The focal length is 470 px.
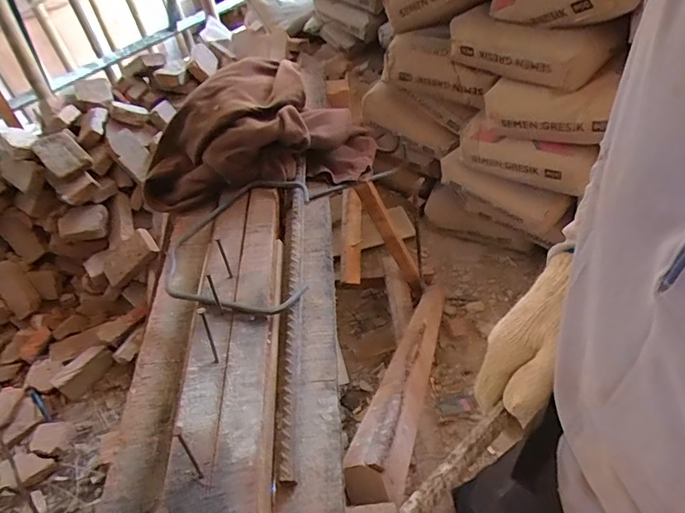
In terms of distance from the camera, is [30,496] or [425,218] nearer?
[30,496]

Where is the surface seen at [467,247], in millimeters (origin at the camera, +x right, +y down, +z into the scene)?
(438, -33, 1645)

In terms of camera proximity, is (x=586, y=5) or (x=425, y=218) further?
(x=425, y=218)

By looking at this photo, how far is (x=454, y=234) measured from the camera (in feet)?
5.446

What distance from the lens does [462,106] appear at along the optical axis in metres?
1.371

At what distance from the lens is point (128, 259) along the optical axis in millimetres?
1365

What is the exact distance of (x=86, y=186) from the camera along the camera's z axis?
4.477 ft

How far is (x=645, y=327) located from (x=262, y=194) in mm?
457

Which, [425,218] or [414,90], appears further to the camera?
[425,218]

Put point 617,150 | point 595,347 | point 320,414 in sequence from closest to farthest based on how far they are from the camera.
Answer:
point 617,150
point 595,347
point 320,414

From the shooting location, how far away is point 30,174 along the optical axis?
138.0 centimetres

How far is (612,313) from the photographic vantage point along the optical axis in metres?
0.266

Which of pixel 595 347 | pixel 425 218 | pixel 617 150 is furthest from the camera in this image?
pixel 425 218

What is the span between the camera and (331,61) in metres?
2.074

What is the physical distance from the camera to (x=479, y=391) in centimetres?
37.5

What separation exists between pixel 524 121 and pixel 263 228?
33.74 inches

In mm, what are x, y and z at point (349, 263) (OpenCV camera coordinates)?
(21, 21, 1375)

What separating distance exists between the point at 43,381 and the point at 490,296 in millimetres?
1356

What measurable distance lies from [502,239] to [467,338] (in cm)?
37.9

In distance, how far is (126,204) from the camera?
57.60 inches

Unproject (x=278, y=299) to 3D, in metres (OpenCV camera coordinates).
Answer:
(-0.068, 0.046, 0.499)

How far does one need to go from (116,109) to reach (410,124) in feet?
3.013

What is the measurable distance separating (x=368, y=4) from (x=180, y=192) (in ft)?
6.248
